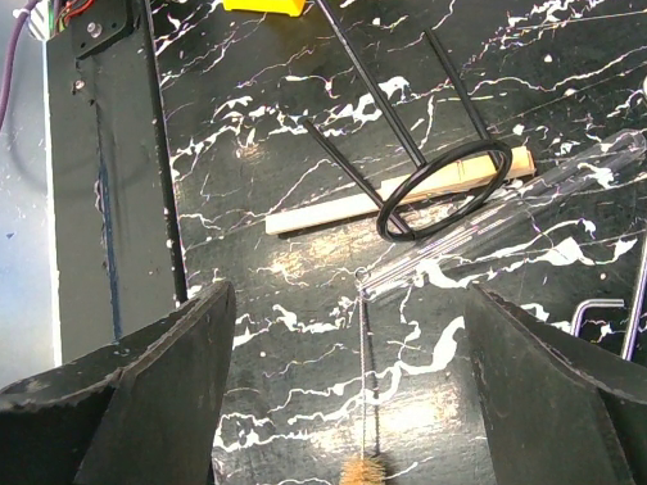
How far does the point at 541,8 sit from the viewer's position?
30.5cm

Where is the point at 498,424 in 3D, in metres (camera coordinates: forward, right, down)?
(0.114, 0.040, 0.042)

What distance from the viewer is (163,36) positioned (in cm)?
45.5

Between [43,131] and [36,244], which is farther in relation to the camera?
[43,131]

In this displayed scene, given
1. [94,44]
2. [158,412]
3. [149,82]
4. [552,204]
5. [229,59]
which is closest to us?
[158,412]

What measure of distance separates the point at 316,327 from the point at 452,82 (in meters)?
0.182

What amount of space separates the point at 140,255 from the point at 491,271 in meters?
0.268

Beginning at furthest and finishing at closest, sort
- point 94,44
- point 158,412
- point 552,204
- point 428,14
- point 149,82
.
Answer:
point 94,44
point 149,82
point 428,14
point 552,204
point 158,412

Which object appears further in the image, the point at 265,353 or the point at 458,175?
the point at 265,353

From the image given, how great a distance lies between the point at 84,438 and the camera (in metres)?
0.069

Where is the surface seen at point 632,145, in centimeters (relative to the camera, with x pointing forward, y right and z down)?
(26.6, 17.1, -5.4)

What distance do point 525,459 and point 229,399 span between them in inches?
10.94

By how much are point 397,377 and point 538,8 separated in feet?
0.812

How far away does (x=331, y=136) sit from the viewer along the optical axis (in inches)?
13.93

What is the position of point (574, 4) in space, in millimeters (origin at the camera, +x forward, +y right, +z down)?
(297, 156, -148)

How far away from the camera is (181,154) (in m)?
0.414

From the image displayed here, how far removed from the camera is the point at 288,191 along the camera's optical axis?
1.181ft

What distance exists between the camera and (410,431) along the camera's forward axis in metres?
0.288

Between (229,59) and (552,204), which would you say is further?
(229,59)

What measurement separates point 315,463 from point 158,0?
421 mm

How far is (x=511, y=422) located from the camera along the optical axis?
10.4 centimetres

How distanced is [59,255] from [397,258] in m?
0.303

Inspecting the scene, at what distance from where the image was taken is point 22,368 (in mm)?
436
